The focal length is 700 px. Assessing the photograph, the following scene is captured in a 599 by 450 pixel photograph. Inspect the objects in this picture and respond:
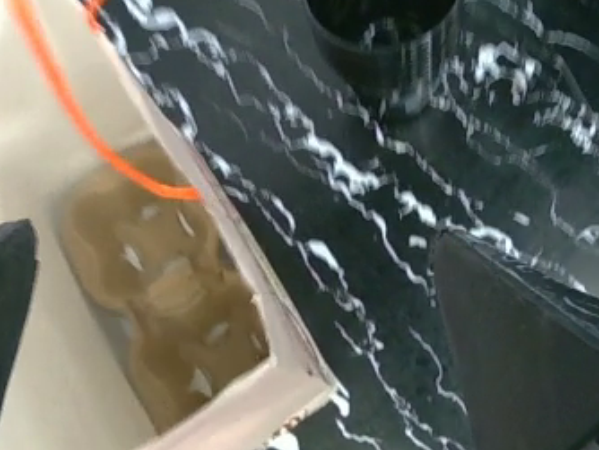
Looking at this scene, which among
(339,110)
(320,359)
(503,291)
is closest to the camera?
(503,291)

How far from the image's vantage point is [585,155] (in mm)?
478

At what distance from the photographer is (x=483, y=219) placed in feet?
1.578

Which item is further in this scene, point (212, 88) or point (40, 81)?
point (212, 88)

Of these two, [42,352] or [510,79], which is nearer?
[42,352]

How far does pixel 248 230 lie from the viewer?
491mm

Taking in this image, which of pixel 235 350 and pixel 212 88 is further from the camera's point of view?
pixel 212 88

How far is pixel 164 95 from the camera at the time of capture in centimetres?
53.9

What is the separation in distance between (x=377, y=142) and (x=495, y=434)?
0.394 m

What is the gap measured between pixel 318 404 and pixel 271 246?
0.363 feet

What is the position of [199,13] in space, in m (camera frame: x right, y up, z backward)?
(-0.081, 0.171, -0.549)

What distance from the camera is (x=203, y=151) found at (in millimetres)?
524

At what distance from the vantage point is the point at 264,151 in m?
0.516

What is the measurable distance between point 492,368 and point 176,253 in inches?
15.84

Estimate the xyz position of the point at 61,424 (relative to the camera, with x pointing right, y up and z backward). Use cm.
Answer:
(-11.7, -9.8, -34.6)

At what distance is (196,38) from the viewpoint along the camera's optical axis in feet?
1.789

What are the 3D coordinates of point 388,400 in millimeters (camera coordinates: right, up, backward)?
(56, -112, -467)

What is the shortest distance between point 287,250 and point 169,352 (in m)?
0.107

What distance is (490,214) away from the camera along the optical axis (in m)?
0.480

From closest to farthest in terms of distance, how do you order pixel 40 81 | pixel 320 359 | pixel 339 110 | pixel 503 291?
1. pixel 503 291
2. pixel 40 81
3. pixel 320 359
4. pixel 339 110

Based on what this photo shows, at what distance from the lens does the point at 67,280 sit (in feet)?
1.506

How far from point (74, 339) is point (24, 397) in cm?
9.1

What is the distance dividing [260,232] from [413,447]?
0.172m
